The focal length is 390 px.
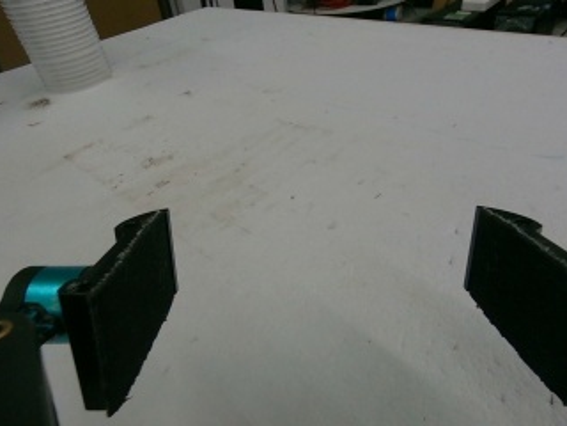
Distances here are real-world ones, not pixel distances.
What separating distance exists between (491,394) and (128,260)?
4.54 inches

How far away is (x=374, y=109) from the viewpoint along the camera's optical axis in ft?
0.905

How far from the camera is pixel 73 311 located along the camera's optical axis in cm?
6.0

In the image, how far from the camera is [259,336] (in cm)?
14.5

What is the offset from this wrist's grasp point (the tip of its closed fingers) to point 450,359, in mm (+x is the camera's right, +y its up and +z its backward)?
(49, -43, -17)

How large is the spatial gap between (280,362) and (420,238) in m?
0.084

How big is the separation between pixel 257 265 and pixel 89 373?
0.366 ft

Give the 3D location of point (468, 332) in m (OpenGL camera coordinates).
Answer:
(0.065, -0.042, -0.136)

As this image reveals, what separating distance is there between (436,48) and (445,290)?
28.3 cm

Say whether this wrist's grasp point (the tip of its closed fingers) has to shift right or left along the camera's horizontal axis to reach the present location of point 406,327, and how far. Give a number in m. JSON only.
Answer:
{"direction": "right", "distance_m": 0.037}

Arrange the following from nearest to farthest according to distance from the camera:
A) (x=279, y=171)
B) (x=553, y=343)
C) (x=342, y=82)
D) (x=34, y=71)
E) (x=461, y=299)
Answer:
(x=553, y=343) → (x=461, y=299) → (x=279, y=171) → (x=342, y=82) → (x=34, y=71)

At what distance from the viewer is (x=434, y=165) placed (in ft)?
0.703

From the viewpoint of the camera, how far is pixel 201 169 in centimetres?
24.1

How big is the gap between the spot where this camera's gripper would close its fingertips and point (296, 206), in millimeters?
90

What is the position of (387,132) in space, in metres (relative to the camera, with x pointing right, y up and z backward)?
(0.067, 0.052, -0.249)

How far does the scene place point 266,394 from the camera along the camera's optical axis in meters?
0.128

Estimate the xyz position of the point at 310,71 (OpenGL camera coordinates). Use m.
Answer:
(0.025, 0.128, -0.349)

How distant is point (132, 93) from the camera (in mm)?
362

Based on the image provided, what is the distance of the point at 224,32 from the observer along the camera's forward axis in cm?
49.2

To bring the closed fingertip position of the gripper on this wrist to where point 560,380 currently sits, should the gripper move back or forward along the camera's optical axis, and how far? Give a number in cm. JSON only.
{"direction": "back", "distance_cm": 4.2}

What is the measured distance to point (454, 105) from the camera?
266mm

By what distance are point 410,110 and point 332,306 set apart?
0.172m

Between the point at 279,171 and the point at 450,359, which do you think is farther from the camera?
the point at 279,171

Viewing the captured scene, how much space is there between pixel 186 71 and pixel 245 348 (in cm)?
32.7

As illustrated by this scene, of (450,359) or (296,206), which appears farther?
(296,206)

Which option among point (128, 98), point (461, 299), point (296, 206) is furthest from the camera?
point (128, 98)

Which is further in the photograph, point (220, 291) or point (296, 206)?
point (296, 206)
